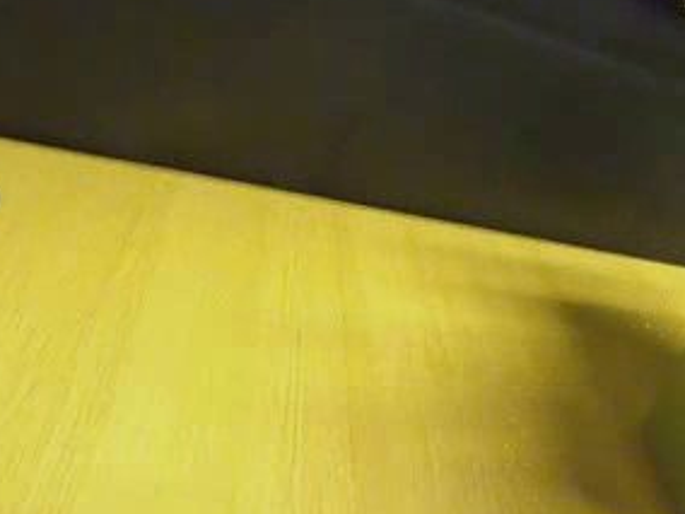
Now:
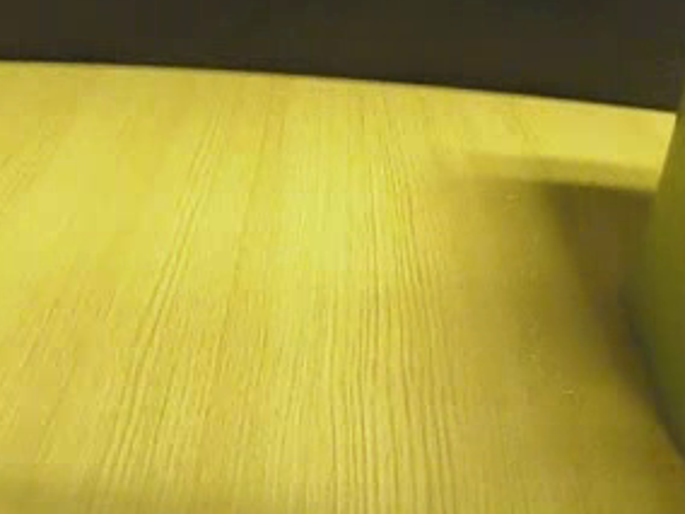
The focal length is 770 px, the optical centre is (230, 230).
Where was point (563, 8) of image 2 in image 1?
[596, 169]
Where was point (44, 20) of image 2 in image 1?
[137, 122]
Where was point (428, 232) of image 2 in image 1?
[486, 364]
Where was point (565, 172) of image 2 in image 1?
[582, 313]
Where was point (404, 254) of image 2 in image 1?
[472, 384]
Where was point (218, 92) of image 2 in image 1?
[283, 209]
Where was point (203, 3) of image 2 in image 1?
[293, 130]
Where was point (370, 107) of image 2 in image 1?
[416, 237]
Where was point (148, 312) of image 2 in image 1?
[282, 427]
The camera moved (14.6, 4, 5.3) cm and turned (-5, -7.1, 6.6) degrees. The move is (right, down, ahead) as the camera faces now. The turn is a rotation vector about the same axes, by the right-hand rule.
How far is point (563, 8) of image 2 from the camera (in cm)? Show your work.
In image 1: (596, 169)
Lens distortion: too large to triangulate
Depth by eye: about 57.5 cm
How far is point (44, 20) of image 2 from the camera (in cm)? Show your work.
In image 1: (137, 122)
Lens distortion: too large to triangulate
Depth by eye: about 63.3 cm
